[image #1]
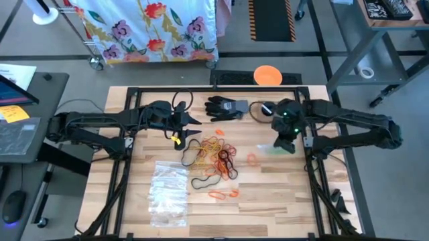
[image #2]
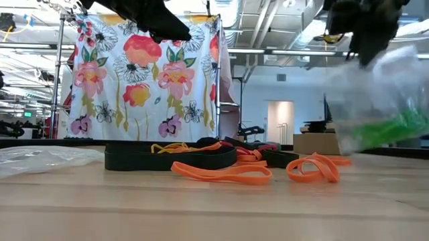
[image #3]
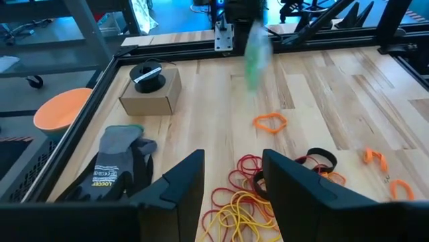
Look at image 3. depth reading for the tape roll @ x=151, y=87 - 45cm
